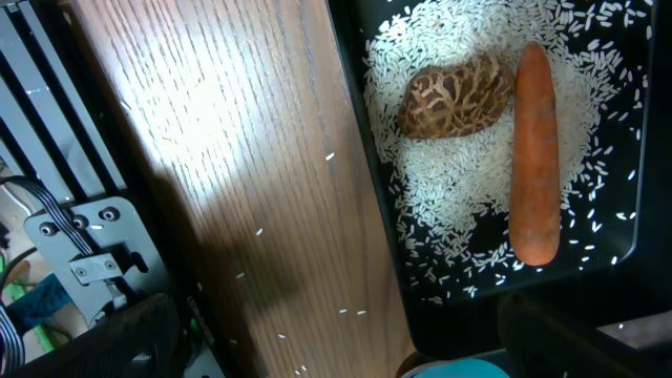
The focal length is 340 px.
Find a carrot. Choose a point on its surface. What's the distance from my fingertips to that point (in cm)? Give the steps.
Where the fingertips would meet: at (335, 310), depth ≈ 9.5 cm
Carrot: at (536, 182), depth ≈ 19.4 cm
Ahead = object depth - fingertip depth = 19.4 - 9.5 = 9.9 cm
Right of the fingertips ≈ 11.4 cm
Down from the fingertips ≈ -3.8 cm
Straight-line distance = √(ahead² + right² + down²) = √(9.9² + 11.4² + (-3.8)²) = 15.6 cm
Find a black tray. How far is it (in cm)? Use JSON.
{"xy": [607, 294], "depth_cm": 23.9}
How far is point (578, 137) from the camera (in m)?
0.21
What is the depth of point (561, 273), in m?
0.25
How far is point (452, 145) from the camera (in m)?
0.21
